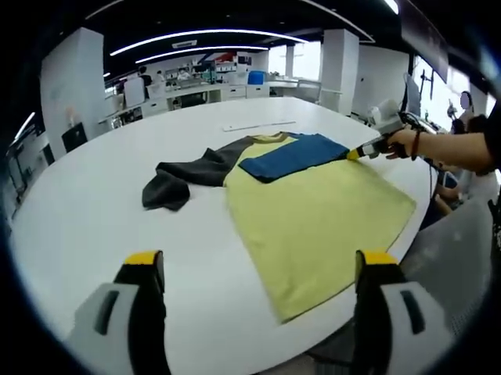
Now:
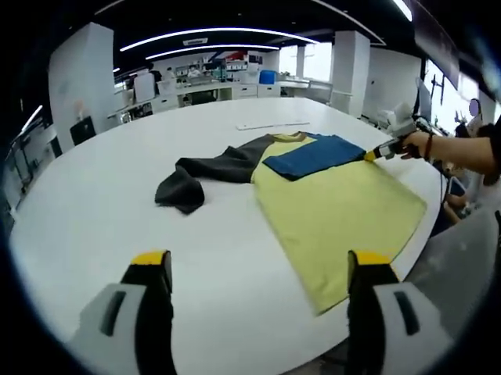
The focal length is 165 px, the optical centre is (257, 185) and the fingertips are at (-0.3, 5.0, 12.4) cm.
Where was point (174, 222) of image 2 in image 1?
[160, 223]
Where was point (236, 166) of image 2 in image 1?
[213, 169]
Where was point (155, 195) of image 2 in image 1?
[142, 199]
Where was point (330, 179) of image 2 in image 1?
[308, 179]
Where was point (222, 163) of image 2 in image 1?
[200, 167]
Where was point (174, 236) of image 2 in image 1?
[159, 237]
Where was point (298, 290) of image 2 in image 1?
[263, 297]
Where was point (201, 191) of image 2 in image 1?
[187, 191]
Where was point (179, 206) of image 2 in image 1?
[168, 204]
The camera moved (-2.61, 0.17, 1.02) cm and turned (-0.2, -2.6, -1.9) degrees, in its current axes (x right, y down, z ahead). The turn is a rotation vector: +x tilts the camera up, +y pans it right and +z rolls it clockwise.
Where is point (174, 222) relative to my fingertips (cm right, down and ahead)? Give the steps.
Match in image 1: (160, 223)
Lens distortion: too large to triangulate
Estimated depth ≈ 23.2 cm
Right of the camera ≈ -13.0 cm
Down from the camera ≈ 5.9 cm
Offset = (right, down, depth) - fingertips = (-13.0, 5.9, 23.2) - (-0.3, 5.0, 12.4) = (-12.7, 0.9, 10.8) cm
Would closing now pinch that exact spot? no
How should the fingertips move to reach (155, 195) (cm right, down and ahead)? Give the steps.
Match in image 1: (142, 199)
Lens distortion: too large to triangulate
Estimated depth ≈ 26.3 cm
Right of the camera ≈ -18.9 cm
Down from the camera ≈ 2.0 cm
Offset = (right, down, depth) - fingertips = (-18.9, 2.0, 26.3) - (-0.3, 5.0, 12.4) = (-18.6, -3.0, 13.9) cm
Would closing now pinch that exact spot? no
